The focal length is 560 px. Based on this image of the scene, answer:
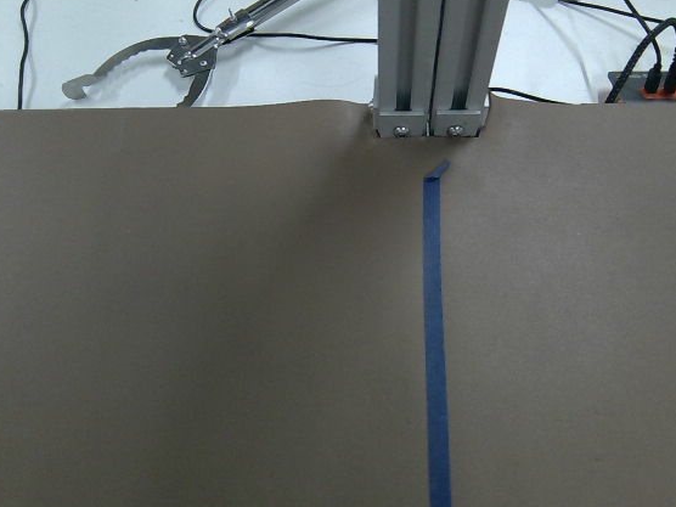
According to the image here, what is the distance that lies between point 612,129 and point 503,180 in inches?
3.19

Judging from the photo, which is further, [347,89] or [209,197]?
[347,89]

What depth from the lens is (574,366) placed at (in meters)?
0.283

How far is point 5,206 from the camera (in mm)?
353

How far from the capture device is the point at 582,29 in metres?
0.528

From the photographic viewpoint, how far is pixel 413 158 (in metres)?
0.346

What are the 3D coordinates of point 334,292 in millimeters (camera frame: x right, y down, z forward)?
(-2, 21, 311)

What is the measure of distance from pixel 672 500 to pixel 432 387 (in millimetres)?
118

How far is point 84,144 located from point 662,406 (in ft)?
1.212

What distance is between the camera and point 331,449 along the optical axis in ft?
0.900

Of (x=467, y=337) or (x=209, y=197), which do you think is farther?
(x=209, y=197)

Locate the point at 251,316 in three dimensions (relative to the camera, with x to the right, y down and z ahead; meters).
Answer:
(-0.047, 0.034, 0.308)

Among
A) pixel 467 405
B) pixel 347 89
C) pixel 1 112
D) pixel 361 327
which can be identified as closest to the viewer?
pixel 467 405

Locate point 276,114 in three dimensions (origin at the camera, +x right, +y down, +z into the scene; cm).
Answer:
(-4.0, -9.1, 37.0)

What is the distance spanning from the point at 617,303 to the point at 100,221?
11.78 inches

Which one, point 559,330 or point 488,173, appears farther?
point 488,173

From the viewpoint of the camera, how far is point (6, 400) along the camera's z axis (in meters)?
0.297

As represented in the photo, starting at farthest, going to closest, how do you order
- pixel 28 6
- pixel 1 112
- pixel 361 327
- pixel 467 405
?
pixel 28 6, pixel 1 112, pixel 361 327, pixel 467 405

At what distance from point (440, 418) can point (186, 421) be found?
127 millimetres

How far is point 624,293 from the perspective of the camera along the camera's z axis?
0.299 metres

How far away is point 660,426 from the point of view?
26.8cm

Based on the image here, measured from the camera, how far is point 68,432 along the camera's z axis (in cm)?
28.8

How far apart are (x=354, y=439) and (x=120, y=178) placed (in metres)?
0.216
